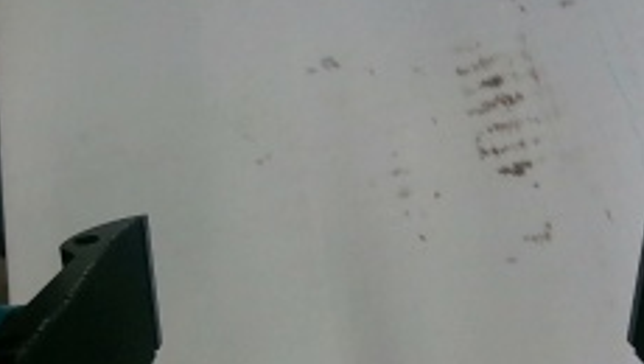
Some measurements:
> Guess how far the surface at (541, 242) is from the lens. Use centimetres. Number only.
28.1
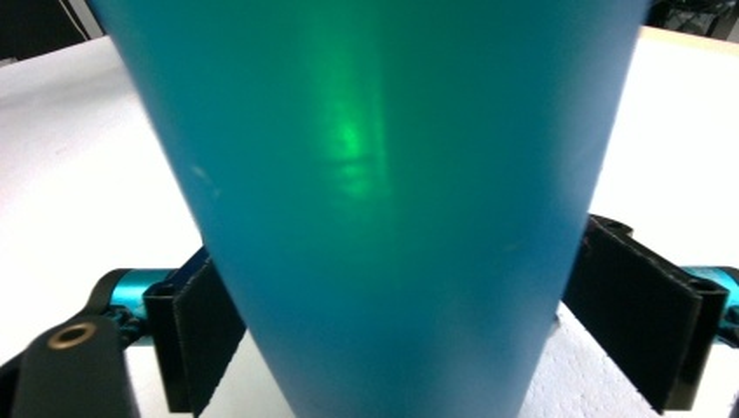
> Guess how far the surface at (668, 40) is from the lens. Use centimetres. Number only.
30.3
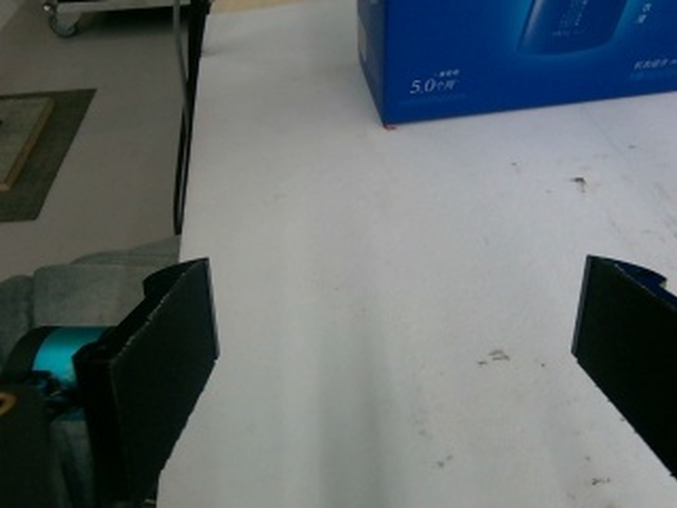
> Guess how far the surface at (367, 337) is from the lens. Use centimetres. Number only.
24.0
